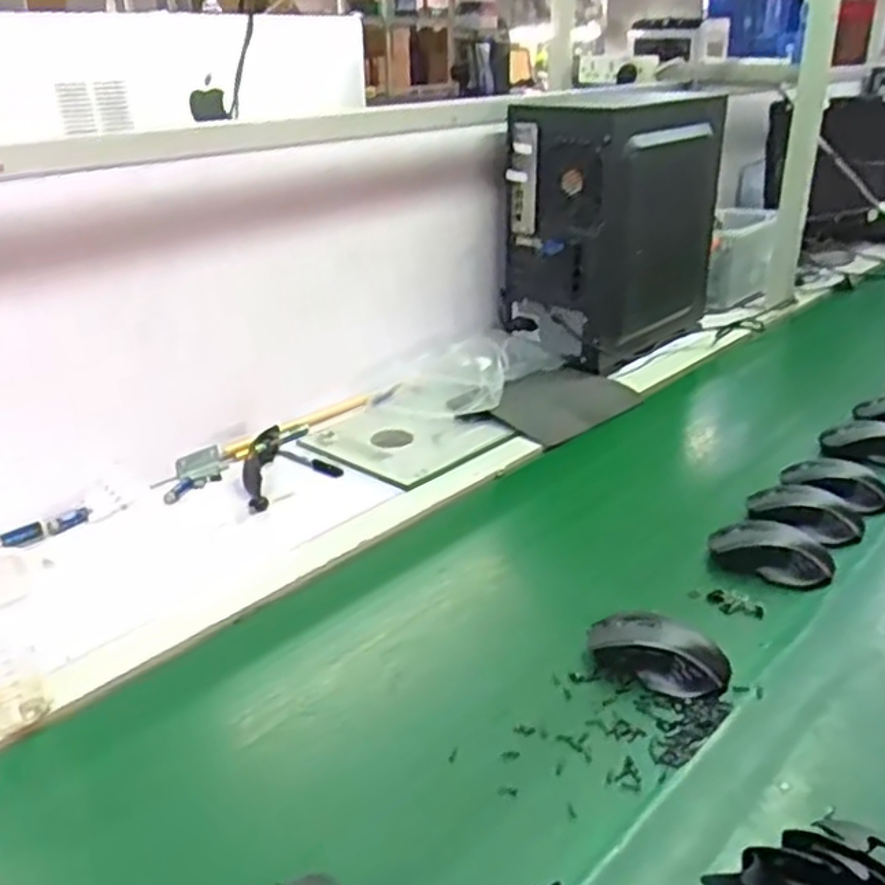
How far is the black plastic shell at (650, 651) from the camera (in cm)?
73.0
